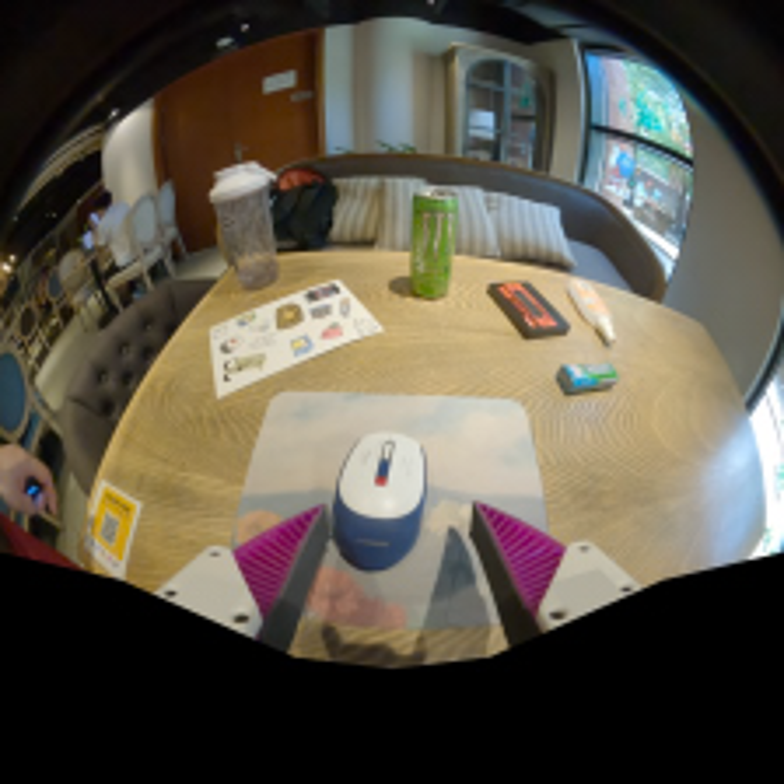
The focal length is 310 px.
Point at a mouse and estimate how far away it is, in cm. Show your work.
Position in the image: (383, 484)
Edges: (337, 500), (425, 500)
Size in the image = 425 - 337 = 88 px
Actual size ≈ 5.9 cm
Distance from the camera = focal length × actual size / size in the image = 310 × 5.9 / 88 = 20.8 cm
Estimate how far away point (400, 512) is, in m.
0.189
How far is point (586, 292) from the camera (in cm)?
41.5
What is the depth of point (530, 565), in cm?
9.0
